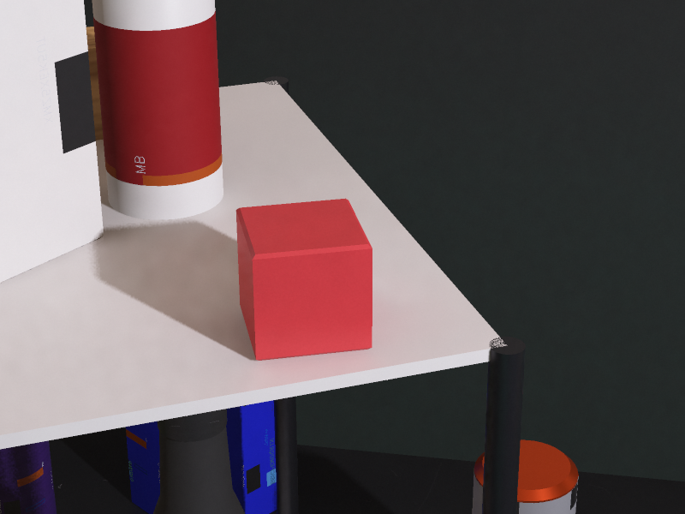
| the point at 473,54 vs the block @ 305,278 nearer | block @ 305,278 |
| greater camera distance (the point at 177,219, the point at 471,373) | point at 471,373 |
| the point at 351,331 depth value (mm) | 510 |
| farthest of the point at 585,502 and the point at 277,170 | point at 585,502 |
| distance camera to the point at 127,108 (mm) | 592 |
| direct distance the point at 277,170–the block @ 305,278 (mm) | 166 |
